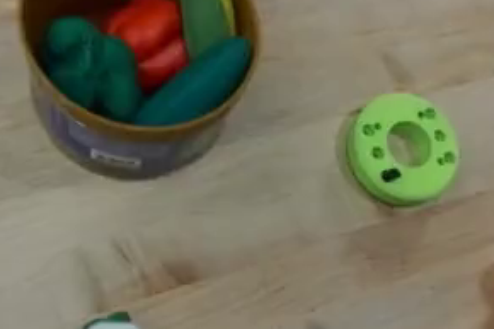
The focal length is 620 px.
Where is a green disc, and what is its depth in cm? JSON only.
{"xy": [399, 120], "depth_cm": 47.8}
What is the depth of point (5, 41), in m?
0.44
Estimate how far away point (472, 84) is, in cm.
53.0
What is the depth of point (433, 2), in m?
0.54
